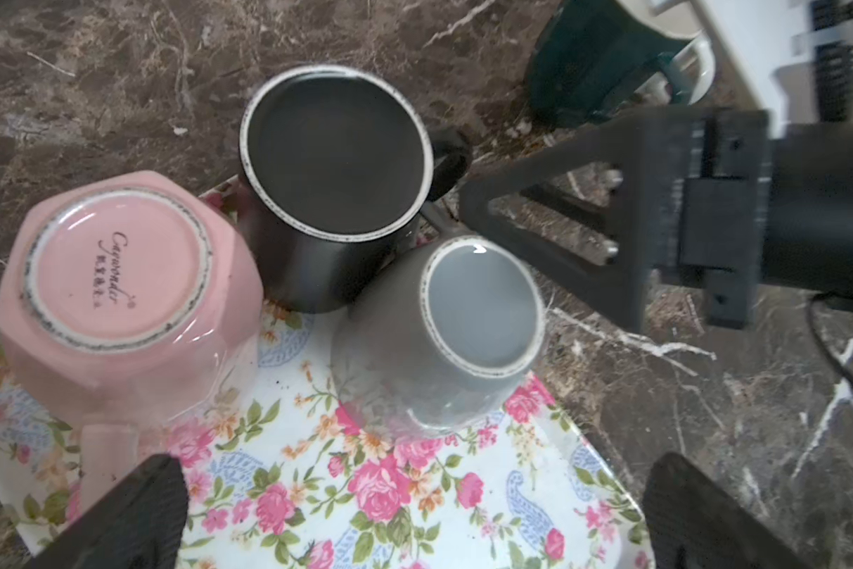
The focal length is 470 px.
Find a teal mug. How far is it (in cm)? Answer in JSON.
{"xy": [586, 61], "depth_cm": 31.8}
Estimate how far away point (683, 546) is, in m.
0.083
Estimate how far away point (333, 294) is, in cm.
22.9
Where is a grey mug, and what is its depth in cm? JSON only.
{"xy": [446, 332], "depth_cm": 16.9}
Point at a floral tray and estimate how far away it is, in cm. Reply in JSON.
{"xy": [403, 522], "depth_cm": 23.2}
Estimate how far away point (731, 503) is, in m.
0.077
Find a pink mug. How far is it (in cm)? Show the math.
Location: (118, 289)
Opposite edges: (70, 191), (183, 418)
Span in pixels = √((183 - 70)² + (418 - 191)²) = 254 px
Physical span ≈ 7.4 cm
Distance = focal length × physical span / span in pixels = 470 × 7.4 / 254 = 13.7 cm
